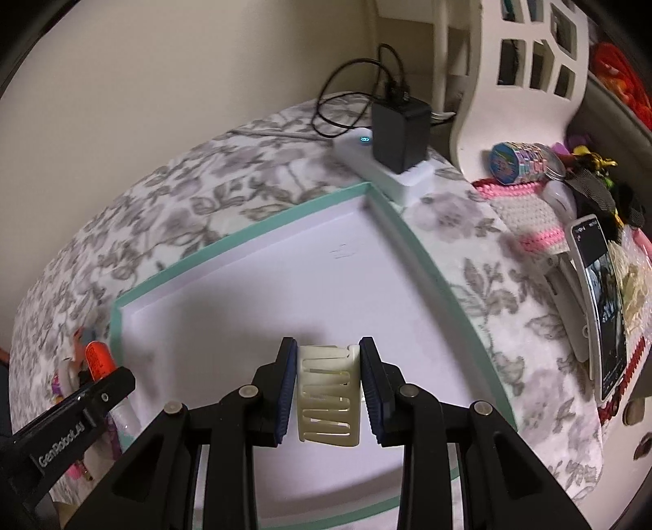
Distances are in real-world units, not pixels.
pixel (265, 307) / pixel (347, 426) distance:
12 cm.
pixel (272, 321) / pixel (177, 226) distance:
19 cm.
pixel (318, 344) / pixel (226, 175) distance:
26 cm.
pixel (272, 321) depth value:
19 cm.
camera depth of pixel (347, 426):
10 cm.
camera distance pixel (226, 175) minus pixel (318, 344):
12 cm.
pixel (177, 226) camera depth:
27 cm.
